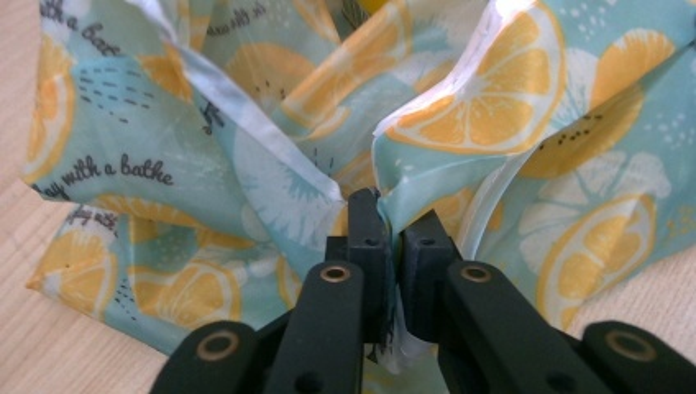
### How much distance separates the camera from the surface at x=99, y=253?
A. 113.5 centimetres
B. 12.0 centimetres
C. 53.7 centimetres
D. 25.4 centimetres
B

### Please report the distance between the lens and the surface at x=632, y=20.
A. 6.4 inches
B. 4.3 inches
B

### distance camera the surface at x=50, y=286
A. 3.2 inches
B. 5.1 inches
B

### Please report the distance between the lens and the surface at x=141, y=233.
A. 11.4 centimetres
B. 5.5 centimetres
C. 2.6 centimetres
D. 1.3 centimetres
A

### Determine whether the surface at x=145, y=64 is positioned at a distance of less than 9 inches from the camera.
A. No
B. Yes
B

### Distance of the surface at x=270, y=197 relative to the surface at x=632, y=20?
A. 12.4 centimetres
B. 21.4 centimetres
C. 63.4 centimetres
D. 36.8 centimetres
A

